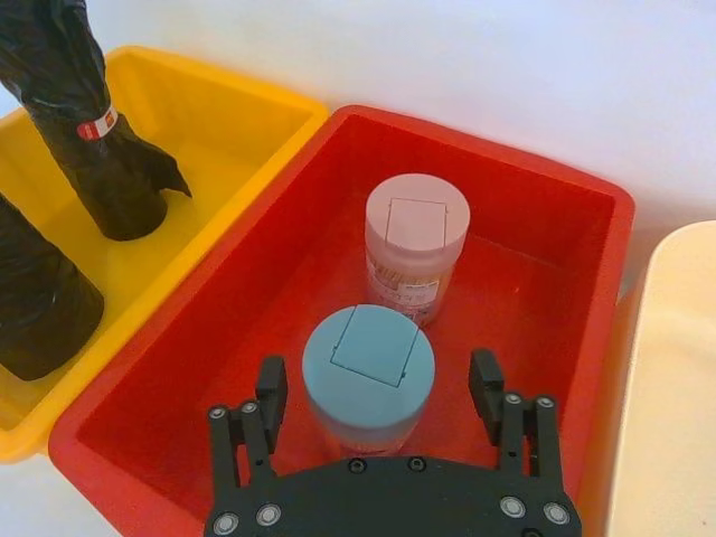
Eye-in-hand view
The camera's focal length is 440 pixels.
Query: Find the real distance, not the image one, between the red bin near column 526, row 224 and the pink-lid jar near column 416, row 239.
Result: roughly 4.3 inches
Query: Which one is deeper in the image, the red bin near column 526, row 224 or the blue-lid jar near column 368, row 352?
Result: The red bin is the farther one.
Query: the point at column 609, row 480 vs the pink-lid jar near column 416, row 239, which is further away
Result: The pink-lid jar near column 416, row 239 is further away.
